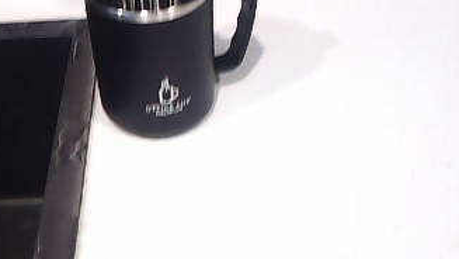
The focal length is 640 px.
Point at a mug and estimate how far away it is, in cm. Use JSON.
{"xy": [157, 54], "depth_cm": 39.3}
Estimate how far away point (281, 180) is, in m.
0.407
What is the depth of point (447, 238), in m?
0.364
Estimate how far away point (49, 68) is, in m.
0.561
